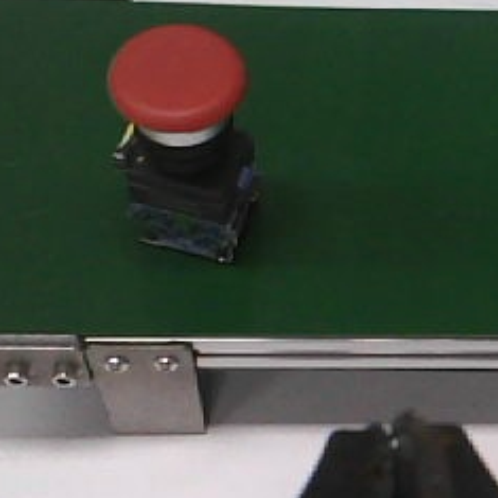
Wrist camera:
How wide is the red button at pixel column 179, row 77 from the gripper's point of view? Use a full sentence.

The real-world width of the red button at pixel column 179, row 77 is close to 0.038 m.

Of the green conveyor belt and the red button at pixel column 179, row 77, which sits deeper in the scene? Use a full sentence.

Between the red button at pixel column 179, row 77 and the green conveyor belt, the one that lies farther from the camera is the green conveyor belt.

